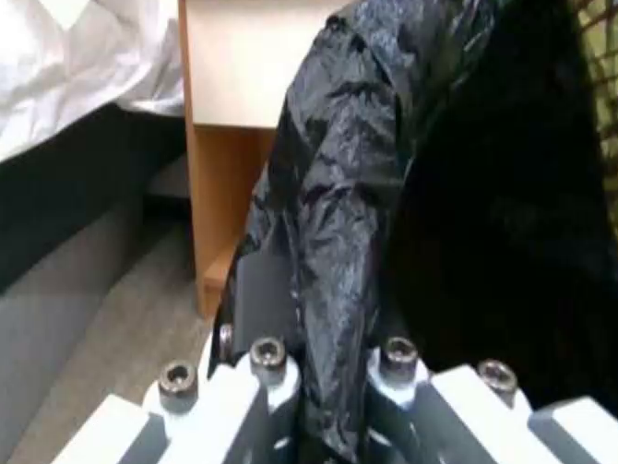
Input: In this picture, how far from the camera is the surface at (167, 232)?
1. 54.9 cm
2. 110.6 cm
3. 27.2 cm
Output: 2
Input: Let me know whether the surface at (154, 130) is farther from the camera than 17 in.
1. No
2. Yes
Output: 2
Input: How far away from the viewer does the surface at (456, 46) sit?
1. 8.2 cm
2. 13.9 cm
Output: 2
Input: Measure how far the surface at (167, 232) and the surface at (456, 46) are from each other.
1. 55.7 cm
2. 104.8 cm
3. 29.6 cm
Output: 2
